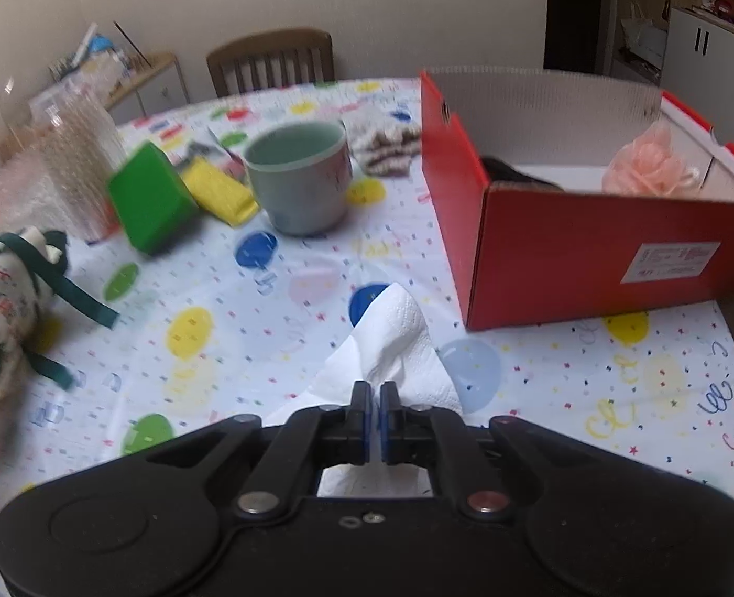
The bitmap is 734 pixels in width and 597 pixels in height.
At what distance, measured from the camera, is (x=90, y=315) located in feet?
0.91

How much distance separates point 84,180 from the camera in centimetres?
31.8

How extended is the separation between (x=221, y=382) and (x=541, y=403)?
19.7cm

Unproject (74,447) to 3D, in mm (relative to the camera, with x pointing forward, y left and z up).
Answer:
(205, 209, -106)

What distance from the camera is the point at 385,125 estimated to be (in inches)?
16.29

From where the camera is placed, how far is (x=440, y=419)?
0.09 m

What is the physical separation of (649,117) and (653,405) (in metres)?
0.32

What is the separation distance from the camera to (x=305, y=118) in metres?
0.50

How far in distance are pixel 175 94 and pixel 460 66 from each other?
979 millimetres

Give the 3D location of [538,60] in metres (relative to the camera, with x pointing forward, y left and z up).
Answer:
(1.074, -0.590, 0.828)

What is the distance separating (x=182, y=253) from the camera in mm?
329

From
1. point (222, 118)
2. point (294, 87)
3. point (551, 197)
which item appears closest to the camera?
point (551, 197)

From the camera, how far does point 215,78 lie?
111.0 cm

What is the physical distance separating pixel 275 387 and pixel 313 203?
143mm

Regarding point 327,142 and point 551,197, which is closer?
point 551,197

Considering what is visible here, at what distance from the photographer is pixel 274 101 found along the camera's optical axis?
57.1 centimetres

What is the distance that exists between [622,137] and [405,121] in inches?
10.59

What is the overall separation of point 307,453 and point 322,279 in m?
0.22

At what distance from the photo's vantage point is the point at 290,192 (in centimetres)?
28.1

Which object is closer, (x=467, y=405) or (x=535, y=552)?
(x=535, y=552)

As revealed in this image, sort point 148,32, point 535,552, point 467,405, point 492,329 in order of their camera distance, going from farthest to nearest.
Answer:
1. point 148,32
2. point 492,329
3. point 467,405
4. point 535,552

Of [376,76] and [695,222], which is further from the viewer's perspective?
[376,76]

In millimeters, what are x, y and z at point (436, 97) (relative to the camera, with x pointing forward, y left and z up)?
(256, -50, 147)
